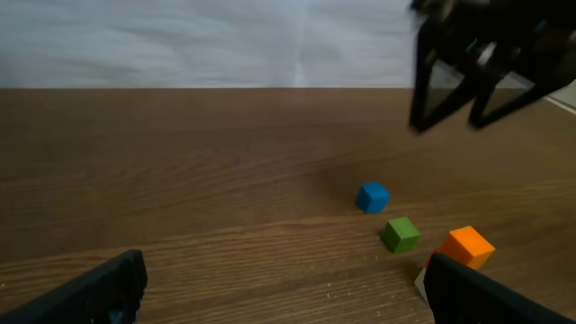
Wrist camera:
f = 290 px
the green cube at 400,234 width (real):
3.7 centimeters.
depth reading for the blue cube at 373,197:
35.4 centimeters.
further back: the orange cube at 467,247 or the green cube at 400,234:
The green cube.
